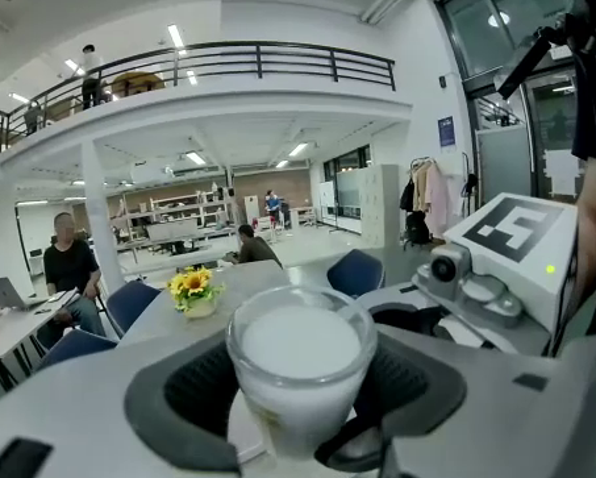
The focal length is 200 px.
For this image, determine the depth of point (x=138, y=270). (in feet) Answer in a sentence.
Point (x=138, y=270) sits about 9.0 feet away.

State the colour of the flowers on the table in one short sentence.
The flowers are yellow.

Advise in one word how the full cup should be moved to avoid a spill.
Slowly

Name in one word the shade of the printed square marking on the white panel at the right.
Black

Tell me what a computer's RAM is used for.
Short-term storage of working data

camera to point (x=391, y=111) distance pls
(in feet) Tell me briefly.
Somewhere near 9.9 feet.

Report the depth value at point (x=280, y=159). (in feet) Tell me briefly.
Maybe 17.2 feet.

